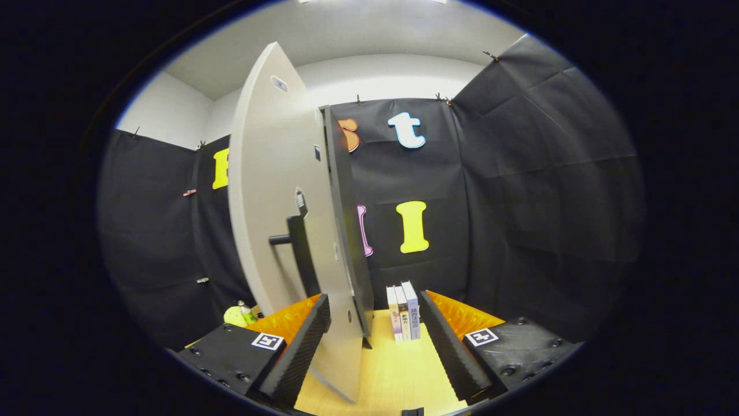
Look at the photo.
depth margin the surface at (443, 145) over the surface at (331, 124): 0.47 meters
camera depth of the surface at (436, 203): 0.94 meters
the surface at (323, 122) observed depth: 0.45 meters
